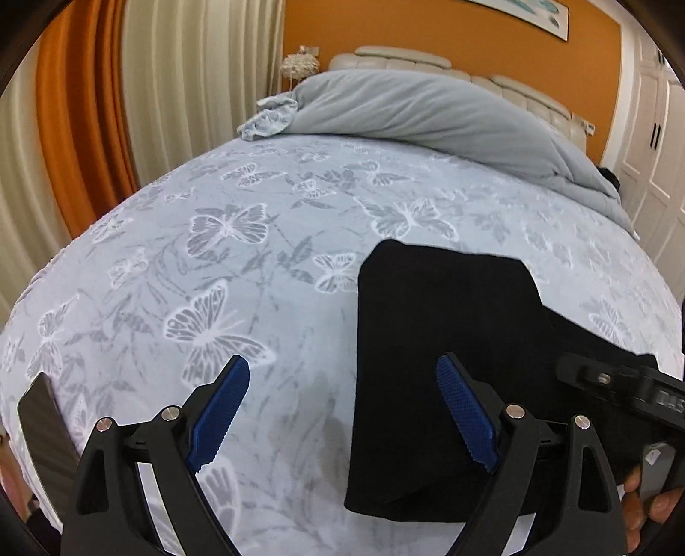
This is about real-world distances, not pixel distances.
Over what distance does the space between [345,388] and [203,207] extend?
35.0 centimetres

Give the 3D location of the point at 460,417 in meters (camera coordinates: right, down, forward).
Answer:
(0.045, 0.049, 0.086)

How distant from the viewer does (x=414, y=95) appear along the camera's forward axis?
0.610 metres

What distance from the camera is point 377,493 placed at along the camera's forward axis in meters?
0.121

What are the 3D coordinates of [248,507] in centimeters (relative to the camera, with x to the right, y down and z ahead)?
(-6.0, 13.9, 11.8)

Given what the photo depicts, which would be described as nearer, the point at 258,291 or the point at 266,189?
the point at 258,291

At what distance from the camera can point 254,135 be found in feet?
2.165

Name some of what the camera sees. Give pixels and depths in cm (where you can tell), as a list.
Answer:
- rolled grey duvet (428, 111): 62.2 cm
- cream headboard (428, 64)
- pale blue butterfly sheet (222, 256): 28.4 cm

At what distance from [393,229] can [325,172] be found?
0.742 ft

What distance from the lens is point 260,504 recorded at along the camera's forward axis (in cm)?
12.0

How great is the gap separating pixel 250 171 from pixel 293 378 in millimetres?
451

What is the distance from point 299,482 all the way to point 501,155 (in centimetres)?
91.9

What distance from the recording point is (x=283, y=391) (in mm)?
182

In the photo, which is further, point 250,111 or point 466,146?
point 250,111

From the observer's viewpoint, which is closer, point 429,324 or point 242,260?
point 429,324

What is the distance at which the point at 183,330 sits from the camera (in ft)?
0.686

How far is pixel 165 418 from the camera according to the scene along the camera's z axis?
6.5 centimetres

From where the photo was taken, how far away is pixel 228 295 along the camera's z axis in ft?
0.802
